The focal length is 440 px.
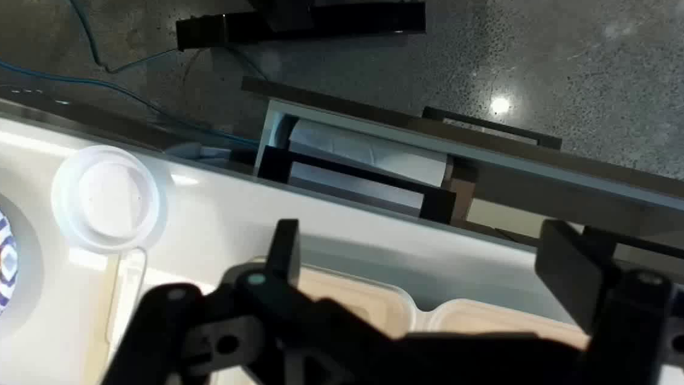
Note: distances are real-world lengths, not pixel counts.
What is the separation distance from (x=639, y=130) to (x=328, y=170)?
98.9 cm

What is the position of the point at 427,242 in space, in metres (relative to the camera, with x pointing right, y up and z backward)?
(0.071, -0.042, -0.373)

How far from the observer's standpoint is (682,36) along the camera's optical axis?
110.4cm

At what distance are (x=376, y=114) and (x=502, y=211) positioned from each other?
0.271 m

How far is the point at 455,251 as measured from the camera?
0.372 meters

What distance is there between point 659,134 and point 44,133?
1.295 meters

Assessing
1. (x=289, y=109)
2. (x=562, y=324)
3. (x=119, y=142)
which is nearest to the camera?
(x=562, y=324)

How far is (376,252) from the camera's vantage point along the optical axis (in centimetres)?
37.6

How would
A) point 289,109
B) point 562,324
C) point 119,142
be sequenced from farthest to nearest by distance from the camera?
point 289,109, point 119,142, point 562,324

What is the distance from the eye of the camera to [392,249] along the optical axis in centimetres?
37.5

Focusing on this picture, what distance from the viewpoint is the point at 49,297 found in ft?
1.310

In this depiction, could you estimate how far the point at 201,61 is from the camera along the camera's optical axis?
3.939ft

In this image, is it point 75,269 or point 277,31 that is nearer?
point 75,269

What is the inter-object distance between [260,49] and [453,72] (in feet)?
1.675

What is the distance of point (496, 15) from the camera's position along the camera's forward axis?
1126mm

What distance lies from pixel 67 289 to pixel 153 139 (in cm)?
16.2

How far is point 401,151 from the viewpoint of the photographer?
22.94 inches

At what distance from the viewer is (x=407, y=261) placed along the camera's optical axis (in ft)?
1.231

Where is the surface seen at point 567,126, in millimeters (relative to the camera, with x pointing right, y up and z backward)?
(574, 169, -1141)

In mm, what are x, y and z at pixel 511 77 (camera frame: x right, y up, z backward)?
(431, 293, -1139)

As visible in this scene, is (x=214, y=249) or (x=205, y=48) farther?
(x=205, y=48)

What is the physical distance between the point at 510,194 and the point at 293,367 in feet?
2.051

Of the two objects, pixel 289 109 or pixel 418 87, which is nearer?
pixel 289 109
